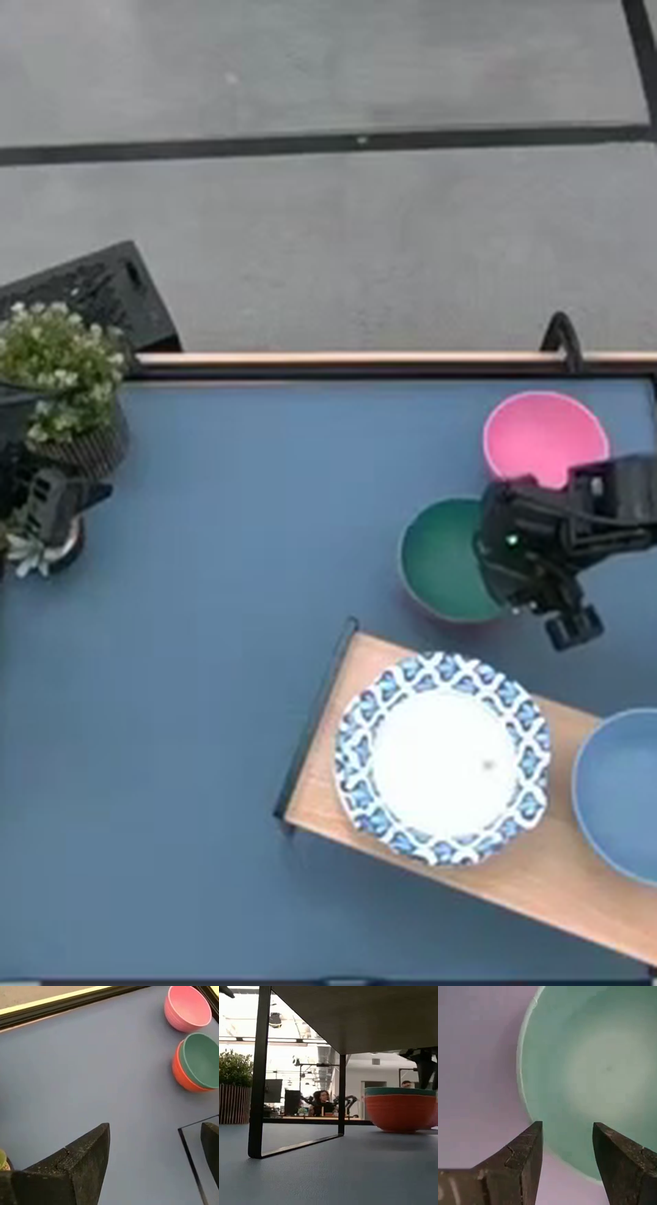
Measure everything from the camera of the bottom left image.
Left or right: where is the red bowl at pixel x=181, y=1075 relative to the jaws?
right
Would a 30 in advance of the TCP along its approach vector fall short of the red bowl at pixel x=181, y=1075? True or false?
False
